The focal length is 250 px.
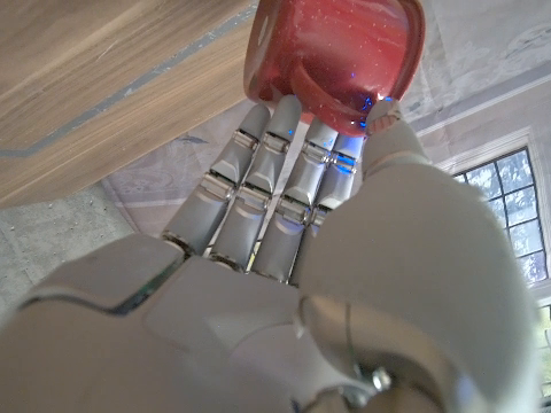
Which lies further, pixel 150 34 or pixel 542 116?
pixel 542 116

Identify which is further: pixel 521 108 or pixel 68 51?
pixel 521 108

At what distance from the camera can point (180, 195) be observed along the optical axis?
0.588 metres

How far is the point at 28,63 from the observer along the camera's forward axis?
0.203 m

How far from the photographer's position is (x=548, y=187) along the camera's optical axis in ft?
1.561

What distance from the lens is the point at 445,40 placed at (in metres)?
0.469

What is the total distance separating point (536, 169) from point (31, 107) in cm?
75.7

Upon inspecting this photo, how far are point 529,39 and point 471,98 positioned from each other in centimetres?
12.0

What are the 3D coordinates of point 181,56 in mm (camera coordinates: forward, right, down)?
(287, -102, -151)

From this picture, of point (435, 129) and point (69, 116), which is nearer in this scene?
point (69, 116)

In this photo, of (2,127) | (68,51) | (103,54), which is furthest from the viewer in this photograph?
(2,127)

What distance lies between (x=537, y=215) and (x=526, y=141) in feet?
0.449

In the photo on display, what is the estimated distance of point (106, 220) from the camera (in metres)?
0.690

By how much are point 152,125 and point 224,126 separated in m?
0.151

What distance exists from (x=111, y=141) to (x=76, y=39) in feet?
0.803

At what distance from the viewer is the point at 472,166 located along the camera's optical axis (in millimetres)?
487

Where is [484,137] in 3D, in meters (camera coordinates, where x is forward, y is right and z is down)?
(0.476, 0.394, -0.120)

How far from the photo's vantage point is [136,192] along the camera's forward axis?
602 millimetres

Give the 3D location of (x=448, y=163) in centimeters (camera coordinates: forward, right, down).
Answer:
(49.2, 33.7, -7.7)

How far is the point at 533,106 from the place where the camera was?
1.498 feet

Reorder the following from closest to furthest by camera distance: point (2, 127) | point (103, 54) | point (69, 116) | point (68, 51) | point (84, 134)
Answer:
point (68, 51)
point (103, 54)
point (2, 127)
point (69, 116)
point (84, 134)

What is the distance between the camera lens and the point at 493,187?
487mm

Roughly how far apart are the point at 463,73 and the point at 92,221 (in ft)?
2.832
